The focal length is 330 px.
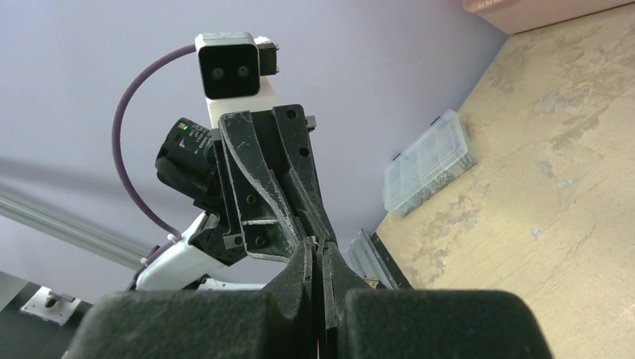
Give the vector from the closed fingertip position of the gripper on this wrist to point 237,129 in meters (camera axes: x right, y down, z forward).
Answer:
(-0.056, -0.063, 0.071)

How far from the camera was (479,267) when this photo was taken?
1.455 ft

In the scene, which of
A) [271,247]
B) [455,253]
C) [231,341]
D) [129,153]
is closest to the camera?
[231,341]

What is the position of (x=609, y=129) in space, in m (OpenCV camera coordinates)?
(0.336, -0.064, 0.377)

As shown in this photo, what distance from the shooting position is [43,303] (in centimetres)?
96.0

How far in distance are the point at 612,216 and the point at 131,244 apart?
2.737 feet

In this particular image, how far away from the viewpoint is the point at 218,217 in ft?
1.089

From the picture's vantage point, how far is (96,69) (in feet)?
1.977

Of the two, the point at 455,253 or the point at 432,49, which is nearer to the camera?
the point at 455,253

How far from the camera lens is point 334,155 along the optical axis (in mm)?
723

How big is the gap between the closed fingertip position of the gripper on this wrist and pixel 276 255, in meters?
0.063

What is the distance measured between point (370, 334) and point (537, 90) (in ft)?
1.998

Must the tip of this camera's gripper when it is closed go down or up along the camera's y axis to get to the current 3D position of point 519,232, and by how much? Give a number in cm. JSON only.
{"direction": "down", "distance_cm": 3.7}

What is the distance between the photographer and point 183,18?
1.946 feet

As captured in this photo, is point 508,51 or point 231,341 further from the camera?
point 508,51

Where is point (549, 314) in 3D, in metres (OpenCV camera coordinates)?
(0.237, 0.137, 0.336)

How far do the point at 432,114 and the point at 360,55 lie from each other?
20.5 centimetres

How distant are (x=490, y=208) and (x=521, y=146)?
0.342 feet

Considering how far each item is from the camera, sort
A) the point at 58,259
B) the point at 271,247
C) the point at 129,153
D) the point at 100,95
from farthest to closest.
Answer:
the point at 58,259
the point at 129,153
the point at 100,95
the point at 271,247

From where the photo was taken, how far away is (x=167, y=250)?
42.9 cm

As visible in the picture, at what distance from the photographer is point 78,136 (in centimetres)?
63.9

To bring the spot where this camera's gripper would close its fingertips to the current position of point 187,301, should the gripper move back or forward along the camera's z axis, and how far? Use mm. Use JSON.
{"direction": "back", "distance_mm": 115}

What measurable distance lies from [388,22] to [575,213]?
0.479 meters

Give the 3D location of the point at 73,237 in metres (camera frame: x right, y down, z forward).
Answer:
(-0.524, 0.113, 0.675)

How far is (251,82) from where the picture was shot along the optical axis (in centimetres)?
24.6

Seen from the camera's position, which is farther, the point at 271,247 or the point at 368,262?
the point at 368,262

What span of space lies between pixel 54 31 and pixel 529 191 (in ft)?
2.689
